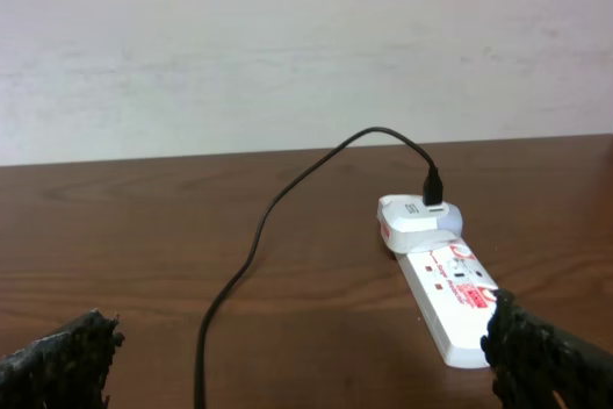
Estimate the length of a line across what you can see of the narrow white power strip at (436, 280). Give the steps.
Physical span: about 6.7 cm
Edges: (412, 293), (477, 260)
Apparent span = sqrt((477 - 412)^2 + (293 - 260)^2) = 73 px
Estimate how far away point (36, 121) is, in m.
0.581
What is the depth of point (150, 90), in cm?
56.4
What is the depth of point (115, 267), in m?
0.387
